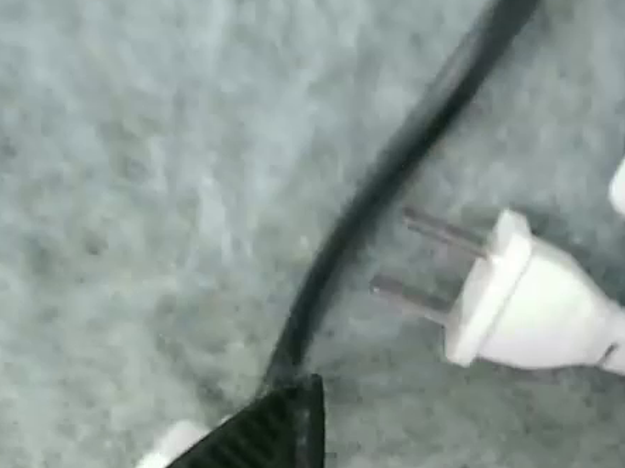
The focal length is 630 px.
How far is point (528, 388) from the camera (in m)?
0.121
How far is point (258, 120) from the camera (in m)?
0.100
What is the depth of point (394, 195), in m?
0.103
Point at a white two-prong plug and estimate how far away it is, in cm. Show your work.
Pixel: (528, 312)
Edge pixels: (495, 361), (573, 259)
Size in pixels = sqrt((573 - 495)^2 + (361 - 259)^2) = 128 px
Physical size: about 2.2 cm
Depth = focal length * physical size / size in pixels = 630 * 2.2 / 128 = 10.8 cm
